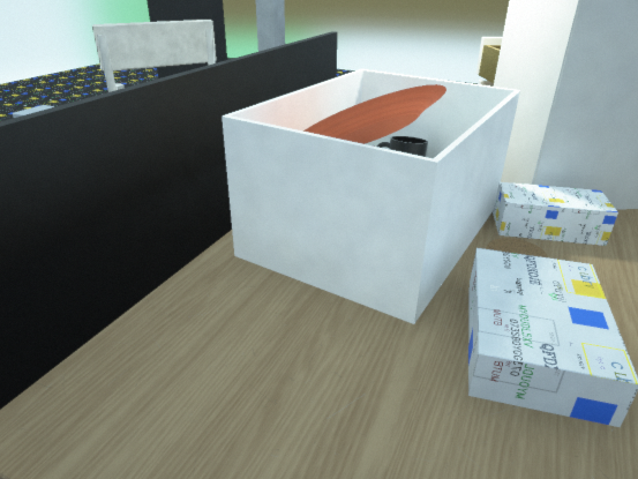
(1) Say the depth of the plate at 378,114.
Options: 101 centimetres | 61 centimetres
Solution: 61 centimetres
(2) Compute the depth of the box at 554,214 in camera coordinates.
Options: 54 centimetres | 159 centimetres | 111 centimetres | 78 centimetres
Solution: 78 centimetres
(3) From where this photo was taken, how far away is the point at 277,264?
Options: 689 centimetres | 70 centimetres | 322 centimetres | 150 centimetres
Solution: 70 centimetres
(4) The plate at 378,114 from the box at 554,214, distance?
Options: 37 centimetres | 24 centimetres | 58 centimetres | 90 centimetres
Solution: 37 centimetres
(5) camera distance: the point at 447,249 less than the point at 87,381?
Options: No | Yes
Solution: No
